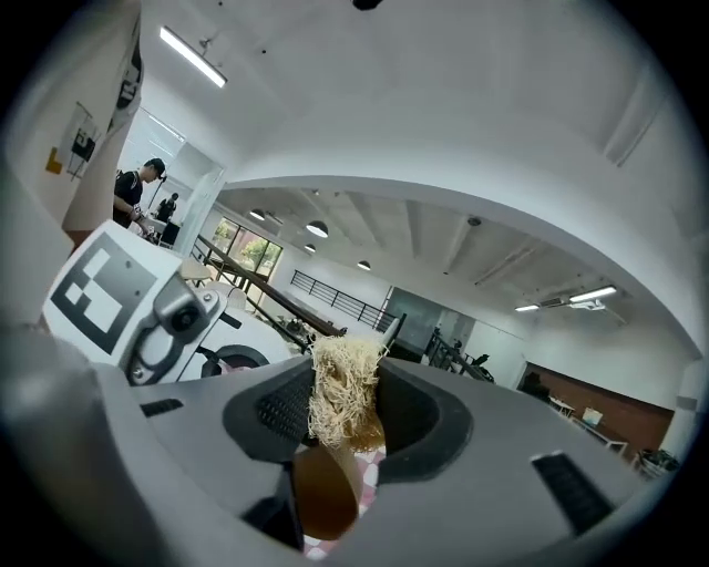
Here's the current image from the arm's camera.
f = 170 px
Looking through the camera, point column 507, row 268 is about 10.9 ft away.
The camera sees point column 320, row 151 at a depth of 5.1 ft.
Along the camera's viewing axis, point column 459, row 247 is 12.9 ft out.
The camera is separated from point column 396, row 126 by 4.0 ft.
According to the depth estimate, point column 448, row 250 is 14.8 ft from the camera.
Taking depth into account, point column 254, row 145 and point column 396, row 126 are 8.8 ft apart.
